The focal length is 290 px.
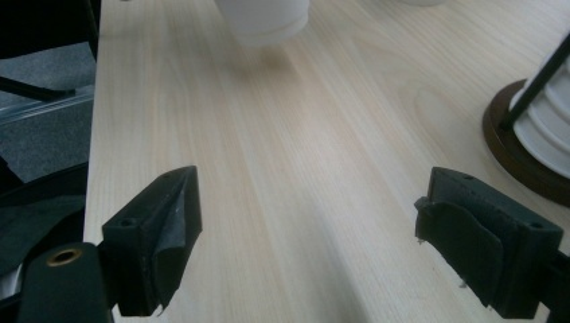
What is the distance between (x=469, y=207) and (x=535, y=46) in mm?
267

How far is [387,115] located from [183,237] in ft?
0.596

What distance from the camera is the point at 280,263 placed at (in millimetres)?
160

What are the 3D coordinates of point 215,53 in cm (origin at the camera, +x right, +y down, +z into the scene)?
(-6.3, -10.2, 27.2)

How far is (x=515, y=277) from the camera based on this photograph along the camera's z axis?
0.065 metres

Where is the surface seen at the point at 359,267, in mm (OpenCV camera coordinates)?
(41, 56, 156)

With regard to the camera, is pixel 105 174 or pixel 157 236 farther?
pixel 105 174

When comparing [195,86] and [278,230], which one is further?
[195,86]

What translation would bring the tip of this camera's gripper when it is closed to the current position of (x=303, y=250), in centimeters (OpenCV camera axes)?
(0.2, 4.1, 5.1)

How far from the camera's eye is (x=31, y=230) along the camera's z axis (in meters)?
0.278

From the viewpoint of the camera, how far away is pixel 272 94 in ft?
0.775

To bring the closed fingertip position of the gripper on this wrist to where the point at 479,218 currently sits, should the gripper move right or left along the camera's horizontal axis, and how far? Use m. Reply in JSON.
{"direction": "right", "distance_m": 0.040}

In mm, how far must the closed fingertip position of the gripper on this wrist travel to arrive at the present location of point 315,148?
93

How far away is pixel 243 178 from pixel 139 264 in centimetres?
12.9

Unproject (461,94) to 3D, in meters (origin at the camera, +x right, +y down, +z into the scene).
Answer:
(0.137, -0.052, 0.224)

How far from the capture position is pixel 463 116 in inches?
8.32

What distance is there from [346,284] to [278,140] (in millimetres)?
104

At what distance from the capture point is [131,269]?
6.5 cm

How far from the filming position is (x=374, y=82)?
23.7 centimetres

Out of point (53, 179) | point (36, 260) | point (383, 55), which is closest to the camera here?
point (36, 260)

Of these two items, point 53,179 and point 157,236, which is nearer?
point 157,236

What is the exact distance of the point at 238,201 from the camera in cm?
18.3

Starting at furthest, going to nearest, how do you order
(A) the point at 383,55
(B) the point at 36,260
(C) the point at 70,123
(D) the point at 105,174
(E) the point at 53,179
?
1. (C) the point at 70,123
2. (E) the point at 53,179
3. (A) the point at 383,55
4. (D) the point at 105,174
5. (B) the point at 36,260

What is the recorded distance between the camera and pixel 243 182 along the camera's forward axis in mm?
191

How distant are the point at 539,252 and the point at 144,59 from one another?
30.3cm

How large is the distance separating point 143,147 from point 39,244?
16.2 cm

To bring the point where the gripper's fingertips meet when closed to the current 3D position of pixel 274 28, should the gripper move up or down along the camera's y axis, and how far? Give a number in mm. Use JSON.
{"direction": "up", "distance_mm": 104}
